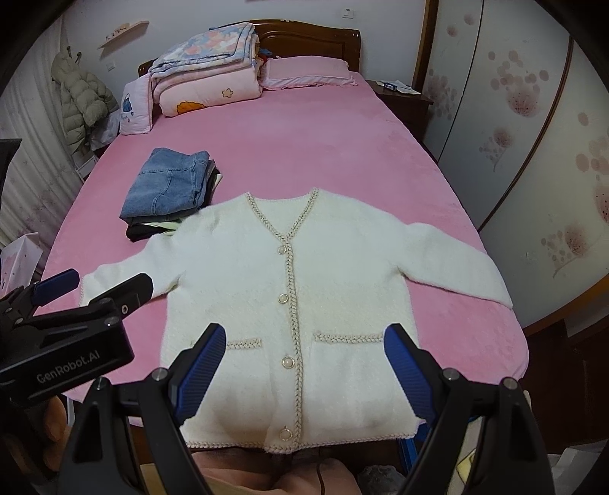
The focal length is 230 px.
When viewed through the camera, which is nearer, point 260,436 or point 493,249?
point 260,436

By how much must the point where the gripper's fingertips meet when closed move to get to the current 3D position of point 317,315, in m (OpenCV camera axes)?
(0.021, 0.069, 0.313)

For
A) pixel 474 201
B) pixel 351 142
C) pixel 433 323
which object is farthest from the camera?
pixel 474 201

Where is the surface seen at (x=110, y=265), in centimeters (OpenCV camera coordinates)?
(-56.6, 1.1, 50.0)

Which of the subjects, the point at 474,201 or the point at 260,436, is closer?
the point at 260,436

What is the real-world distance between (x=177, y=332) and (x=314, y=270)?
32.5cm

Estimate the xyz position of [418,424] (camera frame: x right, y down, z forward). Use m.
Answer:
(0.211, 0.305, 0.318)

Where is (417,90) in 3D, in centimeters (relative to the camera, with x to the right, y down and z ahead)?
(102.3, -156.2, 151.1)

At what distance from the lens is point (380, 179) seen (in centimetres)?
67.6

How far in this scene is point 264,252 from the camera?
1.739ft

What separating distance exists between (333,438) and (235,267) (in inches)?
16.07

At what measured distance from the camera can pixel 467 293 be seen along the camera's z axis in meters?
0.456

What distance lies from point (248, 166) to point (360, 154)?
1.291 ft

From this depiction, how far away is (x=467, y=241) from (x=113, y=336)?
73.4cm

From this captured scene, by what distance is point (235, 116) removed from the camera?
969 mm

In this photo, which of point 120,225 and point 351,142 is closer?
point 120,225

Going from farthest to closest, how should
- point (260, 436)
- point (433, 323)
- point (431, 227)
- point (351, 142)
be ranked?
1. point (351, 142)
2. point (431, 227)
3. point (433, 323)
4. point (260, 436)

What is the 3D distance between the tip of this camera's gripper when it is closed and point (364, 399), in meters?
0.318

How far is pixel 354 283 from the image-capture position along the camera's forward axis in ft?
1.580

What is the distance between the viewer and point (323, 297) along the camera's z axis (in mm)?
468

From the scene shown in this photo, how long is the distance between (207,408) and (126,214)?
1.808ft

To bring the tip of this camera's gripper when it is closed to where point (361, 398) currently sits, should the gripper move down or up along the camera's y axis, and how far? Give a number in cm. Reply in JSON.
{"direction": "down", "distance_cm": 20.3}

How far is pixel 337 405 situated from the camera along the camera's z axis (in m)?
0.343

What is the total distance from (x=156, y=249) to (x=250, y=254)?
0.847 ft

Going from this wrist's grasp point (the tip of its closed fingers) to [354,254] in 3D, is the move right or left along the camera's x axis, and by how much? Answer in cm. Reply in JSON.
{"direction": "right", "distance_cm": 10.9}

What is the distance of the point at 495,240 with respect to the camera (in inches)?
41.36

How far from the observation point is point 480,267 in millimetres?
496
